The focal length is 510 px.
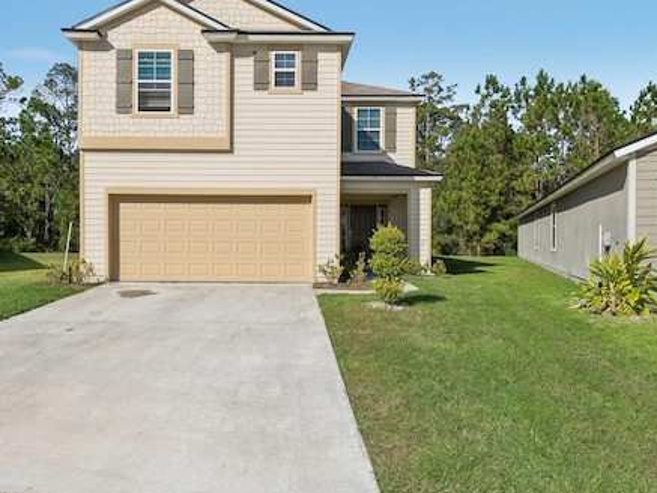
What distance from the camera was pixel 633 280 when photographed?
910 centimetres

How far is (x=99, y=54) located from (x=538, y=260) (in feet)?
56.9

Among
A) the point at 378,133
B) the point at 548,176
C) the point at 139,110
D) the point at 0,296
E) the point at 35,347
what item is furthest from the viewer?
the point at 548,176

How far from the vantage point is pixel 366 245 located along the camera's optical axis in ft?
61.6

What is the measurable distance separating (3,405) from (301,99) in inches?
404

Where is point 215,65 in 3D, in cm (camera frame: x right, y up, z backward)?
(-286, 457, -1257)

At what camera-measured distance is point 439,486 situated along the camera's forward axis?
10.2ft

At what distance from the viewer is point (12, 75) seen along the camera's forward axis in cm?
3265

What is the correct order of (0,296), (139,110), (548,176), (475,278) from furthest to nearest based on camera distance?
(548,176)
(475,278)
(139,110)
(0,296)

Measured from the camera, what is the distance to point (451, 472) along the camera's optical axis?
129 inches

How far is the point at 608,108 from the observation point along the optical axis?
24.4m

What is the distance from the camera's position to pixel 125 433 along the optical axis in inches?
149

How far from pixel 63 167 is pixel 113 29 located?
62.6 ft

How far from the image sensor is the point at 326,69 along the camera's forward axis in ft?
42.6

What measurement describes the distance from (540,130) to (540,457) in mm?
25024

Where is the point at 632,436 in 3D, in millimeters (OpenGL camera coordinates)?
(2249, -1417, -3960)

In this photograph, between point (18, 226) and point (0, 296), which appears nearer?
point (0, 296)

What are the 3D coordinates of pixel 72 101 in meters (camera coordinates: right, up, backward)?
(-17.31, 9.83, -32.94)

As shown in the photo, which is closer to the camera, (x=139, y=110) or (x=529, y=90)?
(x=139, y=110)

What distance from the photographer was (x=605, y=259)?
10.4 m

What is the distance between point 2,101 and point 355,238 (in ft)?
93.8

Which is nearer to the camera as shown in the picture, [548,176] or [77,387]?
[77,387]

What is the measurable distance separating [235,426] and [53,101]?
117 feet
